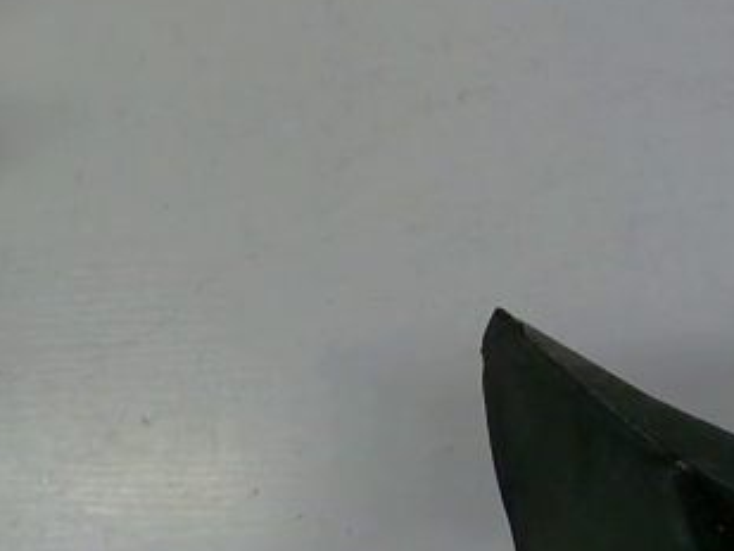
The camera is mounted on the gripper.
Operator: What's the camera's distance to the spot at pixel (428,89)? (in mm)
Robot: 352 mm.
Operator: need distance the spot at pixel (428,89) to the spot at pixel (445,461)
(in mm)
Robot: 138 mm.
Operator: What's the z-distance of the spot at pixel (540,43) from the camera? (in mm)
Robot: 355 mm.
Operator: Which is further off, the spot at pixel (445,461) or the spot at pixel (402,129)?
Robot: The spot at pixel (402,129).
